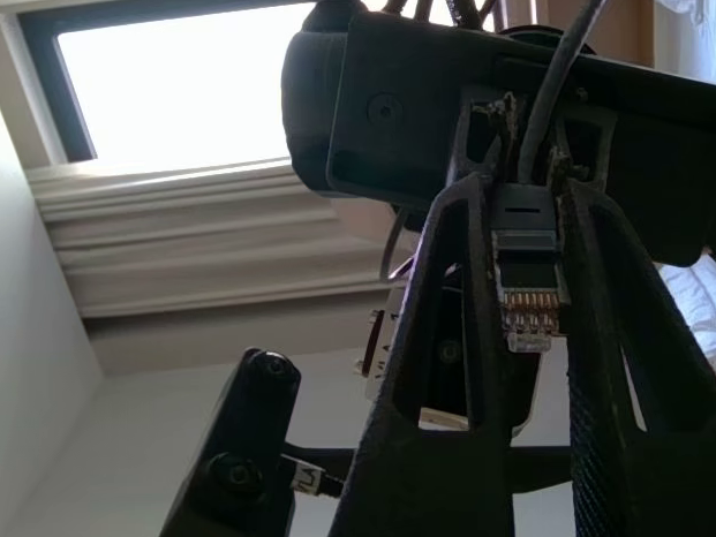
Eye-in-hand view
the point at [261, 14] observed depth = 7.7 ft
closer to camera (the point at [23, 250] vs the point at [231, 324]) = the point at [23, 250]
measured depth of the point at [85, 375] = 9.0 ft
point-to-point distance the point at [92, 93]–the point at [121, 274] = 2.0 ft
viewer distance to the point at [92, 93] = 8.2 ft
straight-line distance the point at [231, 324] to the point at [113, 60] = 3.3 ft
